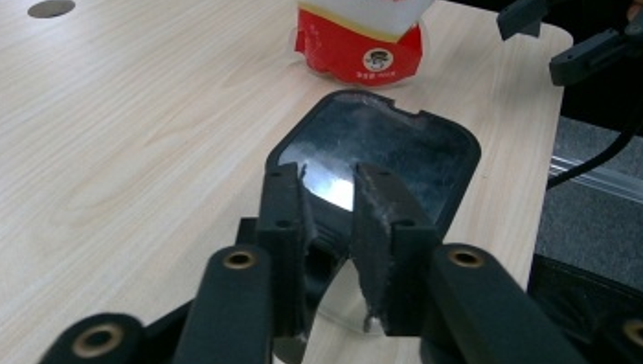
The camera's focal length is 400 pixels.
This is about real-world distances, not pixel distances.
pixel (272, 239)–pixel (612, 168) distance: 129.8cm
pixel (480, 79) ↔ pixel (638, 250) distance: 90.9cm
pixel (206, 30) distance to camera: 39.8cm
